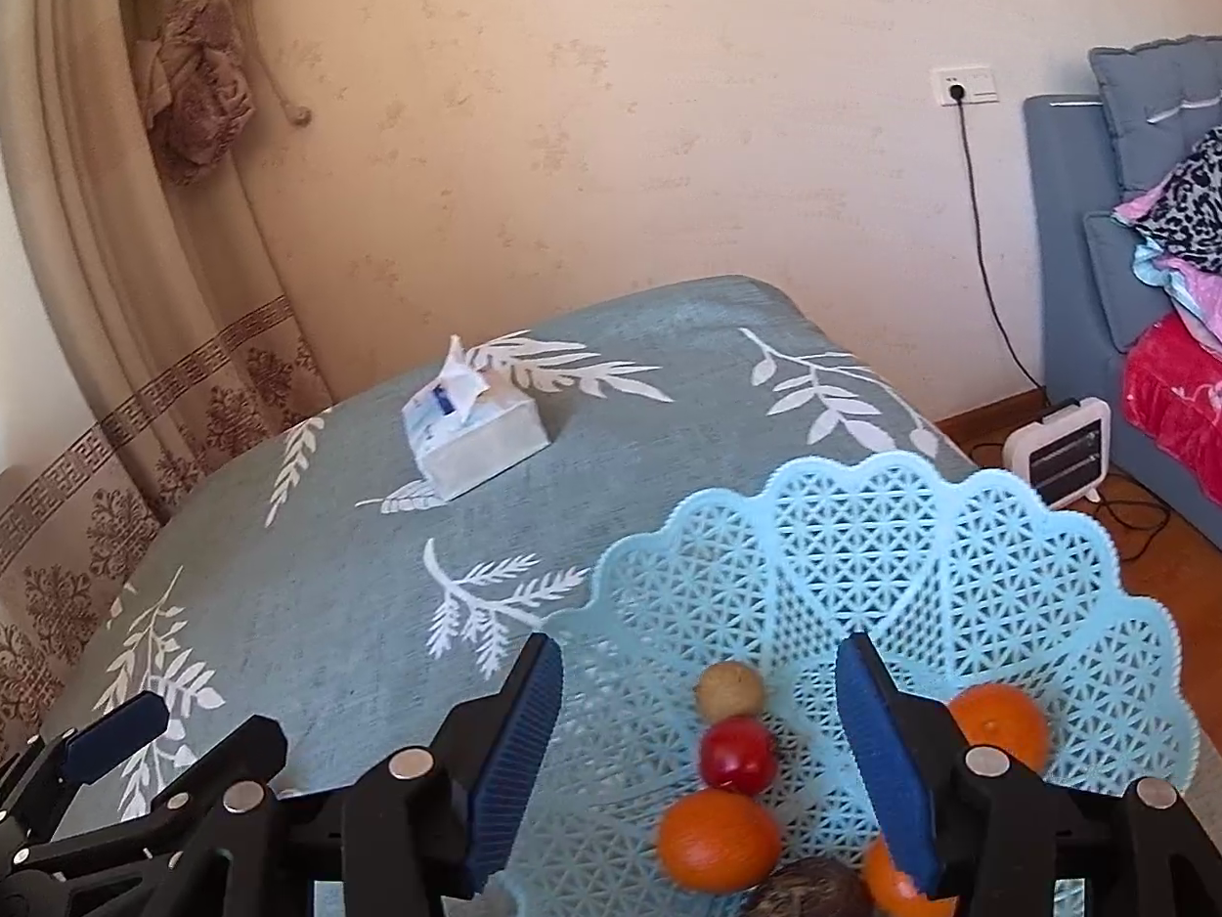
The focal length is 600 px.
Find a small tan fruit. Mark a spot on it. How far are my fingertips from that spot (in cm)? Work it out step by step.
Where the fingertips would meet: pixel (697, 663), depth ≈ 12.9 cm
Small tan fruit: pixel (730, 689), depth ≈ 20.3 cm
Ahead = object depth − fingertip depth = 20.3 − 12.9 = 7.4 cm
Right of the fingertips ≈ 1.2 cm
Down from the fingertips ≈ 3.1 cm
Straight-line distance = √(ahead² + right² + down²) = √(7.4² + 1.2² + 3.1²) = 8.1 cm
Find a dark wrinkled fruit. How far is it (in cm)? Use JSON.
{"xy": [806, 914], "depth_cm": 13.3}
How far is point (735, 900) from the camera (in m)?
0.161
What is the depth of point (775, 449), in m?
0.351
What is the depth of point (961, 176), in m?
1.134
